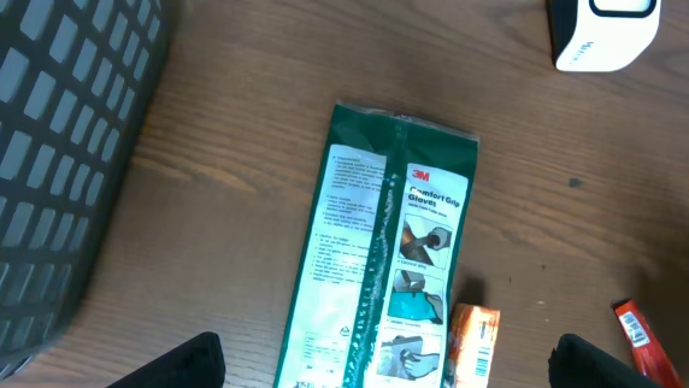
Q1. Pushing the red packet at (651,359) over toward the green glove package: left or right, camera view?
A1. left

Q2. Would the red packet at (651,359) have to move rightward in the image to sit directly above or below the green glove package?
A2. no

